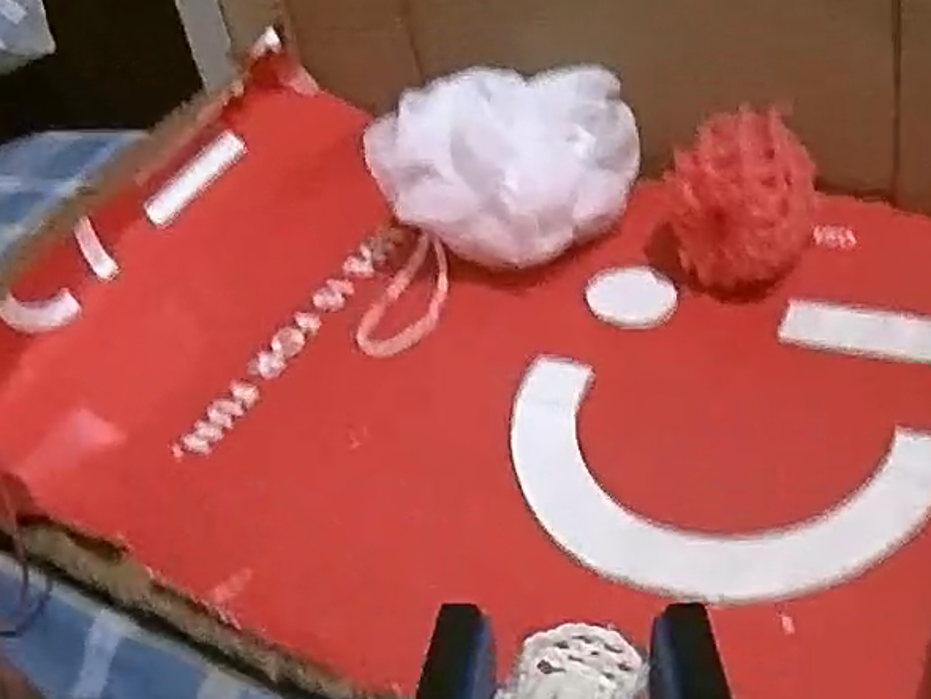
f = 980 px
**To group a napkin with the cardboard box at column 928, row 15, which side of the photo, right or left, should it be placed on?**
right

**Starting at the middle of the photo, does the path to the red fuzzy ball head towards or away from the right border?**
towards

